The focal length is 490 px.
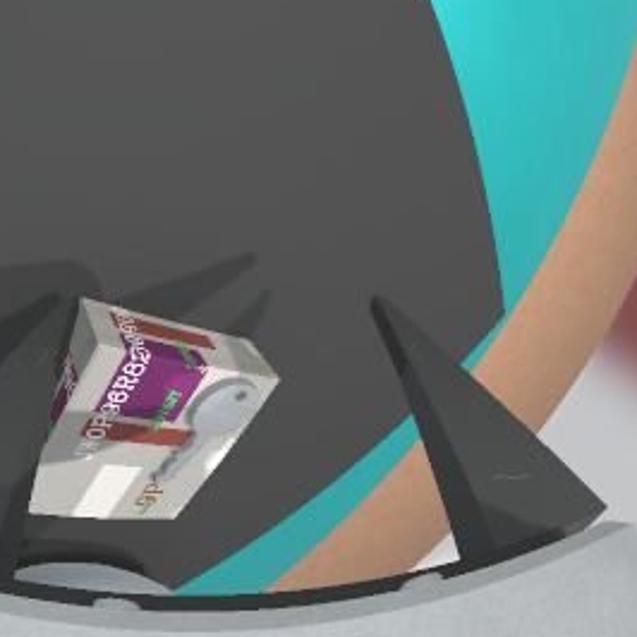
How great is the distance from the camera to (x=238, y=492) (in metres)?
0.219

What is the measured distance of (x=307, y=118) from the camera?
12.8 centimetres

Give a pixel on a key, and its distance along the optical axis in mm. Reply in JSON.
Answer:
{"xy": [214, 420], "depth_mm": 136}

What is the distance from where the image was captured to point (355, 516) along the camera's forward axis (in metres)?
2.417

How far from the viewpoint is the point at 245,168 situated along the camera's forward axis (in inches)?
4.93

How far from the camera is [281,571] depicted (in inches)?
12.90

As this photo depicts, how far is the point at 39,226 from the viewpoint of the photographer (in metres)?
0.100

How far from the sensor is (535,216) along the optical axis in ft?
0.821

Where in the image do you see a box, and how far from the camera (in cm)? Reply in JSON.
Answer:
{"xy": [135, 413], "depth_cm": 12.2}
